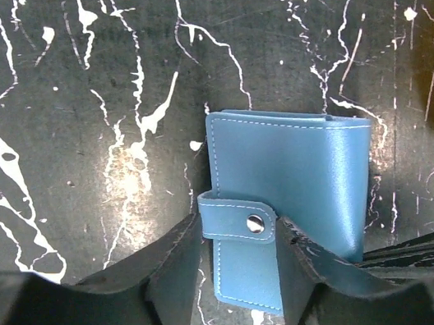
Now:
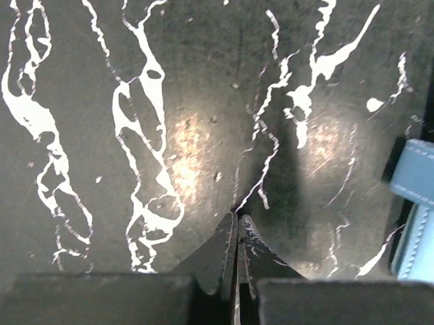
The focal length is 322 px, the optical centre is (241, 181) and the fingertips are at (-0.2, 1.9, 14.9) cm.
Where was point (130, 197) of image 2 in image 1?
[14, 262]
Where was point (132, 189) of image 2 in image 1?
[15, 255]
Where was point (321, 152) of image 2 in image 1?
[166, 190]
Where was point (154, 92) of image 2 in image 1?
[13, 170]
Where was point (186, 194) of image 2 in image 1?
[64, 247]
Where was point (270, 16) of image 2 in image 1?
[94, 93]
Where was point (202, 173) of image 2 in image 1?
[73, 228]
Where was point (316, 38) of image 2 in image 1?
[136, 104]
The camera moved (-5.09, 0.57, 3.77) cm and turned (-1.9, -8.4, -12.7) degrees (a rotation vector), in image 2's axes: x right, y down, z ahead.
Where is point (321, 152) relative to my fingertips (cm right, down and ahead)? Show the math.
In image 1: (166, 190)
Lens distortion: small
Without the rotation = (166, 190) rotated by (1.9, 8.4, 12.7) degrees = (215, 168)
Disparity in x = 215 − 321 = -106 px
Pixels from centre = 215 − 241 = -26 px
Depth = (focal length × move right − pixels from centre × move ahead) ÷ disparity = (322 × (-5.09) − (-26) × 3.77) ÷ (-106) = (-1638.98 − (-98.02)) ÷ (-106) = -1540.96 ÷ (-106) = 14.5 cm
Right of the camera = (x − centre x) × depth ÷ focal length = (321 − 241) × 14.5 ÷ 322 = 3.6 cm
Down from the camera = (y − centre y) × depth ÷ focal length = (152 − 181) × 14.5 ÷ 322 = -1.3 cm
Offset = (right, down, depth) − fingertips = (3.6, -1.3, 14.5) − (-0.2, 1.9, 14.9) = (3.8, -3.2, -0.4) cm
Between the fingers? no
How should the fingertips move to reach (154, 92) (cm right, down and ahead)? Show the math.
In image 1: (13, 170)
Lens distortion: small
Without the rotation = (13, 170) rotated by (1.9, 8.4, 12.7) degrees = (85, 120)
Disparity in x = 85 − 154 = -69 px
Pixels from centre = 85 − 241 = -156 px
Depth = (focal length × move right − pixels from centre × move ahead) ÷ disparity = (322 × (-5.09) − (-156) × 3.77) ÷ (-69) = (-1638.98 − (-588.12)) ÷ (-69) = -1050.86 ÷ (-69) = 15.2 cm
Right of the camera = (x − centre x) × depth ÷ focal length = (154 − 241) × 15.2 ÷ 322 = -4.1 cm
Down from the camera = (y − centre y) × depth ÷ focal length = (92 − 181) × 15.2 ÷ 322 = -4.2 cm
Offset = (right, down, depth) − fingertips = (-4.1, -4.2, 15.2) − (-0.2, 1.9, 14.9) = (-3.9, -6.1, 0.3) cm
Between the fingers? no
